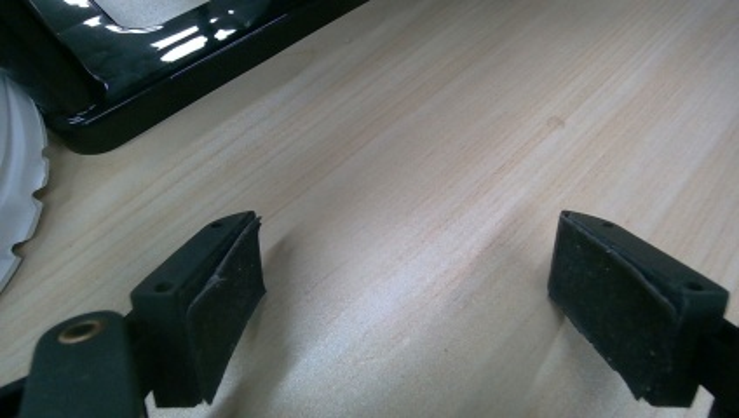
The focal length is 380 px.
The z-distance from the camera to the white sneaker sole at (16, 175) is 10 centimeters.
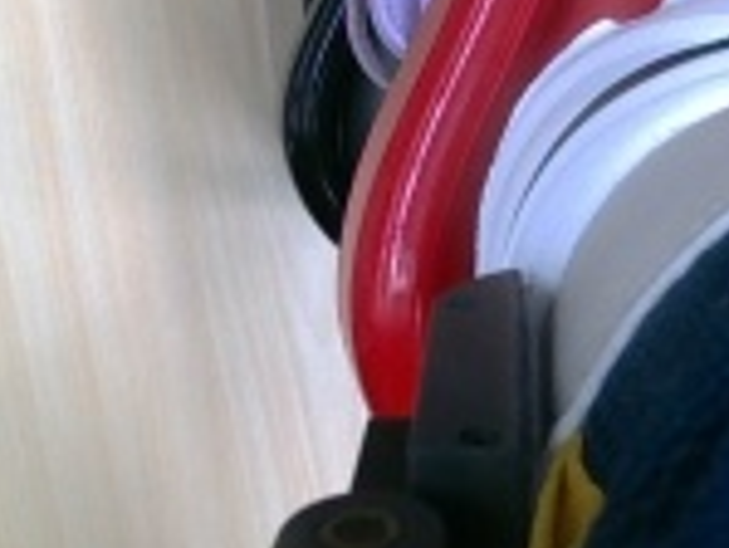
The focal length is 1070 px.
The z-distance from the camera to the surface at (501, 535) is 8 centimeters.
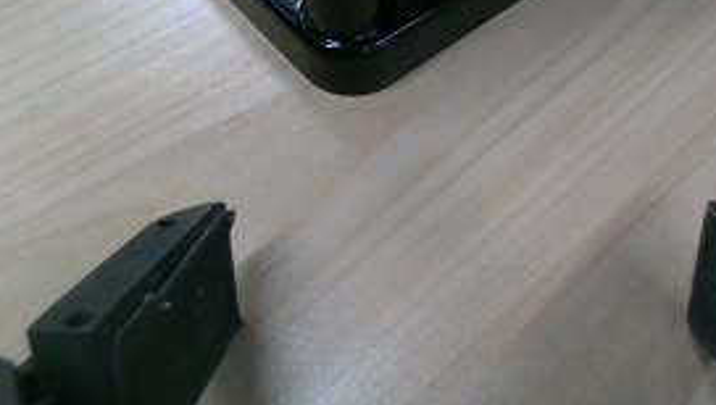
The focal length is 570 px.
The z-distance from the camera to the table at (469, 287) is 10 centimeters.
